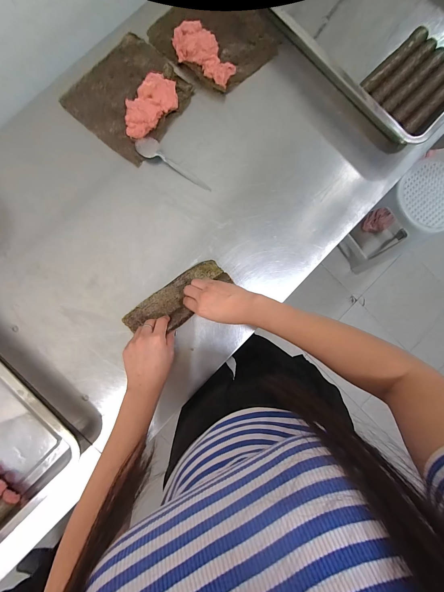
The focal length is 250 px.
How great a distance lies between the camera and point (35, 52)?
1.511ft

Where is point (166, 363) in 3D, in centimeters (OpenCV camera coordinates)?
(-8.6, 10.5, 39.3)

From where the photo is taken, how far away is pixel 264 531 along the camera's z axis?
0.138 metres

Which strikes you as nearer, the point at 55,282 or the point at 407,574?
the point at 407,574

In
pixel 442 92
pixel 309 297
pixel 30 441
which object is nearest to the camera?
pixel 30 441

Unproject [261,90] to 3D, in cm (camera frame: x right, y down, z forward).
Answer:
(8.0, -41.7, 51.2)

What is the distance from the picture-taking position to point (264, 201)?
1.625 ft

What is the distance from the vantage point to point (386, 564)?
119mm

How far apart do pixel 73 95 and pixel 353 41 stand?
0.561 meters

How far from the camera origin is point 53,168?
463 mm

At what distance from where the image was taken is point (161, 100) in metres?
0.471

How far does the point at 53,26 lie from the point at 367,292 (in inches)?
58.02

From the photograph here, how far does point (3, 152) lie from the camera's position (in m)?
0.455

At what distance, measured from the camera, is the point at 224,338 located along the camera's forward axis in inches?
18.89

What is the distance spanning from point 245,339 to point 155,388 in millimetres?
187

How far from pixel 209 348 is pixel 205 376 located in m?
0.051

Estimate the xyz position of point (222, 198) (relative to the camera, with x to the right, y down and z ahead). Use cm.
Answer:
(0.1, -18.8, 48.8)

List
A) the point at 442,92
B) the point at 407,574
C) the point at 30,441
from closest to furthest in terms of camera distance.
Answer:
the point at 407,574, the point at 30,441, the point at 442,92

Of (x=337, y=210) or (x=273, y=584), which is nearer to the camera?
(x=273, y=584)

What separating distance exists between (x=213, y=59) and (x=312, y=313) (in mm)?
509

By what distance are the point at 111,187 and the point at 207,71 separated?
292 millimetres

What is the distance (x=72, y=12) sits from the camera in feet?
1.482
